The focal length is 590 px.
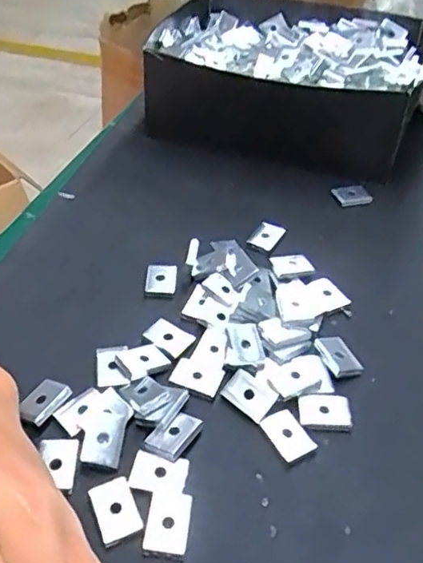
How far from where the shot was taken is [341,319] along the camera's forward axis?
401 millimetres

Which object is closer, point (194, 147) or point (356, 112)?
point (356, 112)

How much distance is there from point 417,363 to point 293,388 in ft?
0.285

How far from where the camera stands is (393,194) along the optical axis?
0.508 metres

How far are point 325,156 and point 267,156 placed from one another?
0.172ft

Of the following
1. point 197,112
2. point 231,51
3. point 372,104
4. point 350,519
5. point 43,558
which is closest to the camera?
point 43,558

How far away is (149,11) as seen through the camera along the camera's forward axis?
5.032ft

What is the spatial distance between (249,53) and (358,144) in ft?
0.540

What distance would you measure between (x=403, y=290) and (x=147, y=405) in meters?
0.199

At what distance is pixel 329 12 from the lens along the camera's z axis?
0.622m

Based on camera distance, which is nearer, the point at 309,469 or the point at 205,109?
the point at 309,469

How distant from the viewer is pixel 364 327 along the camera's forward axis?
1.287ft

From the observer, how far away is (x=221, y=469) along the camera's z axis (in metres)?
0.314

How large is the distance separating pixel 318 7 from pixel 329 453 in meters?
0.495

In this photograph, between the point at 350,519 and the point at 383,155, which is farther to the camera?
the point at 383,155

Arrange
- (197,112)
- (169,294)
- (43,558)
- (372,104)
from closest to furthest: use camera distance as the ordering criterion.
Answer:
(43,558) < (169,294) < (372,104) < (197,112)

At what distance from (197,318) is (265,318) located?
4.4 centimetres

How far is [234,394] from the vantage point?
13.54 inches

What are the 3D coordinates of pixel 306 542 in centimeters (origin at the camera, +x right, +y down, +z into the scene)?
(4.5, 12.5, 29.0)

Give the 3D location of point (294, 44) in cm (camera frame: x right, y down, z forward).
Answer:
(8.6, -24.6, 60.9)

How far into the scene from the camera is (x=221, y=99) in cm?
52.9

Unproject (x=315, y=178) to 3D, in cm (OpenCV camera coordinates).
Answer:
(9.2, -9.2, 52.7)

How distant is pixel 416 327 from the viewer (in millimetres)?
394
